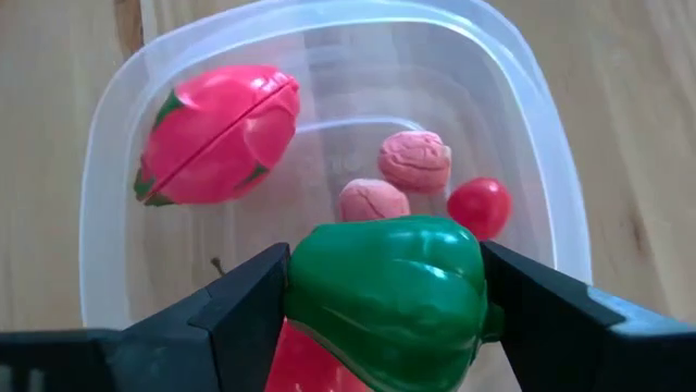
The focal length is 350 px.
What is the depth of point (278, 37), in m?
0.18
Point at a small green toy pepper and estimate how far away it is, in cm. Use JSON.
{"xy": [387, 297], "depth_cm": 8.2}
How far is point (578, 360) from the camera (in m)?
0.07
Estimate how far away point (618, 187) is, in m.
0.15
